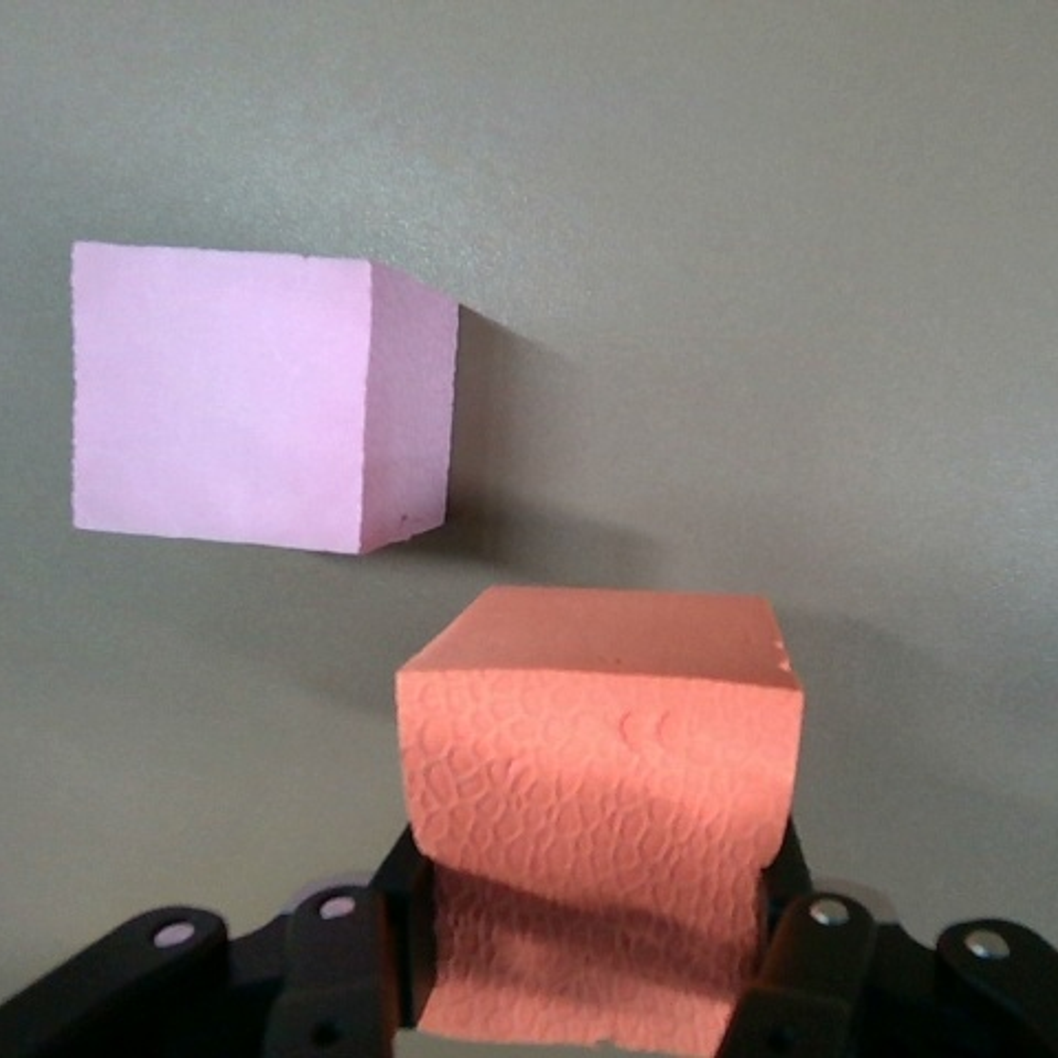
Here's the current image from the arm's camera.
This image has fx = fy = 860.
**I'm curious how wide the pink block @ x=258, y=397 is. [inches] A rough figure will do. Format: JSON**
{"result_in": 2}

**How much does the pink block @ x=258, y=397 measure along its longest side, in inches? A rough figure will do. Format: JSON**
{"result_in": 3}

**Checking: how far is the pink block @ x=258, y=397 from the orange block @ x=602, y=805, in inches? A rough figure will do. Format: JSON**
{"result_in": 4}

